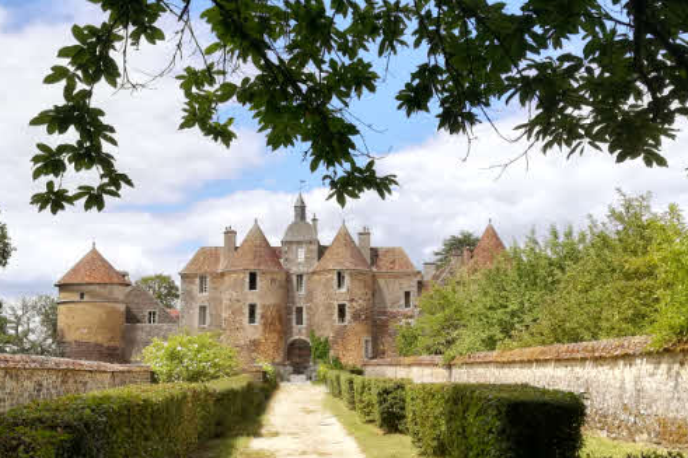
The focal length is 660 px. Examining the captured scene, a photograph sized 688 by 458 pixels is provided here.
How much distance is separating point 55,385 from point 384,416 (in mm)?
8772

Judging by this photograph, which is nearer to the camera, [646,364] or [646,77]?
[646,77]

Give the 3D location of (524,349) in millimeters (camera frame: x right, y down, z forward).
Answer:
(4573, 3090, 17432)

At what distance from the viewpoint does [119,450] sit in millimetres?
6966

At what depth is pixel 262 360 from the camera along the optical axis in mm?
47849

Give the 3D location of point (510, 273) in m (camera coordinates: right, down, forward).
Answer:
(6.27, 1.72, 25.93)

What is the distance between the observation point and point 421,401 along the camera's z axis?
41.9ft

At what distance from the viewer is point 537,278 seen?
84.1 ft

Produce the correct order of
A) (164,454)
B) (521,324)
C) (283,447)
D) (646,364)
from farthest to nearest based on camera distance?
(521,324) > (283,447) > (646,364) > (164,454)

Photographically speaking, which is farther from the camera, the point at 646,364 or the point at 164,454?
the point at 646,364

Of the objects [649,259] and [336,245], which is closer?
[649,259]

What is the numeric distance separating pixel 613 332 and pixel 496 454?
1220 centimetres

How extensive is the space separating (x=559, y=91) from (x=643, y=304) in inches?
640

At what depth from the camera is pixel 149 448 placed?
8.55m

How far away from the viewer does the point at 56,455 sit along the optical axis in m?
5.02

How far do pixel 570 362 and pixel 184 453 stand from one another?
27.6ft

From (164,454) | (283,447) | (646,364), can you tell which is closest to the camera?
(164,454)

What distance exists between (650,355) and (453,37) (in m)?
8.49

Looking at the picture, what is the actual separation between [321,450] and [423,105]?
10.2 m

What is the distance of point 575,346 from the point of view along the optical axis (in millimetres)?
14506

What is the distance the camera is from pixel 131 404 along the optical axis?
302 inches

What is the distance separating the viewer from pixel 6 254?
119ft

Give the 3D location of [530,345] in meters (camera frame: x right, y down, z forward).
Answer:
(5.82, 3.68, 21.55)
